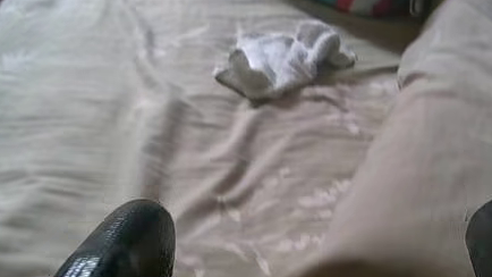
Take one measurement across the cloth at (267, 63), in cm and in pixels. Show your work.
Physical size ≈ 19.9 cm
Edges: (214, 75), (346, 47)
Apparent size = √((346 - 214)² + (75 - 47)²) = 135 px
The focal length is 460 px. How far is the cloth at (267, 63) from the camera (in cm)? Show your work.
Depth = focal length × physical size / apparent size = 460 × 19.9 / 135 = 67.8 cm
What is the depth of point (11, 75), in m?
0.601
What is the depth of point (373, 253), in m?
0.285
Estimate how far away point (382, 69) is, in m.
0.648
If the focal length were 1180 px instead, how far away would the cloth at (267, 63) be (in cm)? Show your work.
Depth = focal length × physical size / apparent size = 1180 × 19.9 / 135 = 173.9 cm
